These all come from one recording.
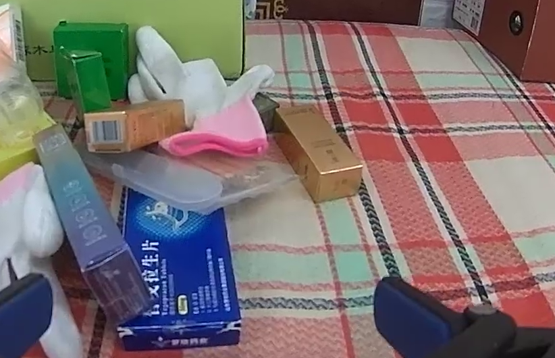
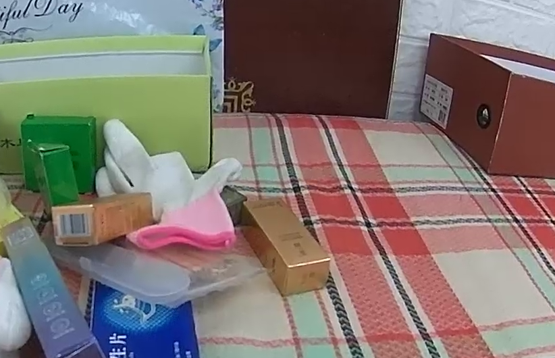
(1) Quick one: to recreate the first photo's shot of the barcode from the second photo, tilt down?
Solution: yes
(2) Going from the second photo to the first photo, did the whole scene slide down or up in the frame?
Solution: up
